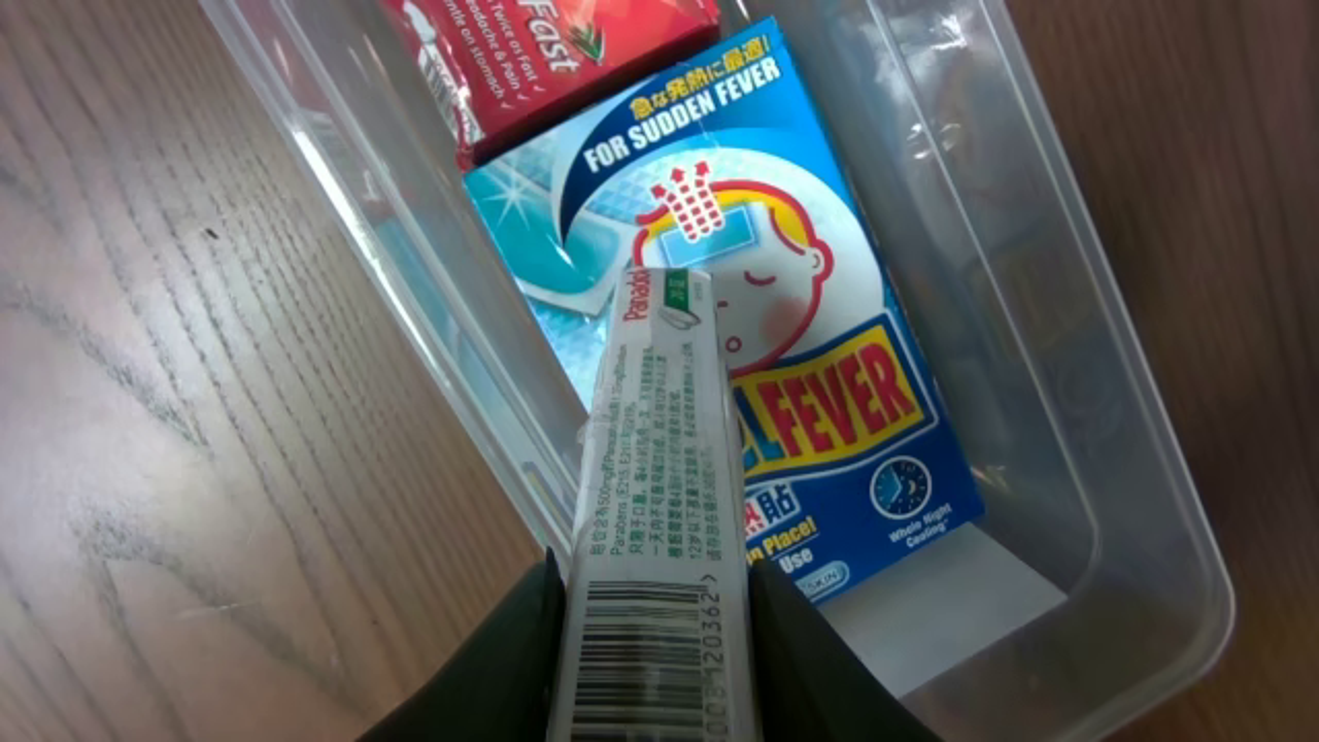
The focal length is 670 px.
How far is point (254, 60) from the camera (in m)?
0.205
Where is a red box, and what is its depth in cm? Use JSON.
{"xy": [520, 58], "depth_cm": 17.8}
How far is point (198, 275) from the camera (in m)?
0.214
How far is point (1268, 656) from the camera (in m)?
0.286
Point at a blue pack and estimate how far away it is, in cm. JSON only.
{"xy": [685, 178], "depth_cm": 19.5}
